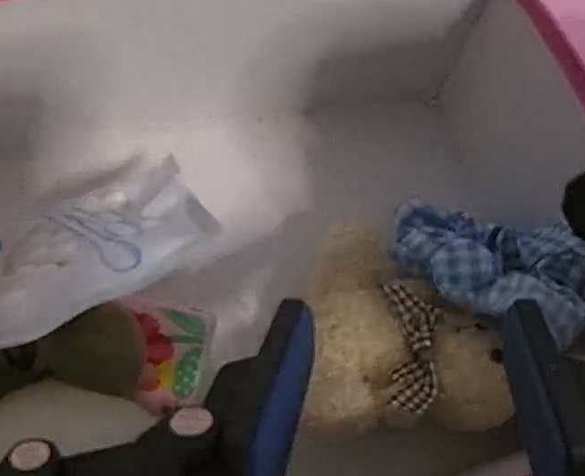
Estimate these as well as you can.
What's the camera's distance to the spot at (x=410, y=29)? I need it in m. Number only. 0.215
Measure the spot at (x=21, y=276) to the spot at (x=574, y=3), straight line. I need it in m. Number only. 0.322
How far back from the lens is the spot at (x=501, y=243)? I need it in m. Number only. 0.200
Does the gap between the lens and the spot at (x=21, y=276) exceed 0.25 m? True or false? false
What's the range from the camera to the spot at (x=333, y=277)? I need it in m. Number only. 0.192
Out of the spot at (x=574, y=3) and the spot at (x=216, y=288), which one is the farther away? spot at (x=574, y=3)
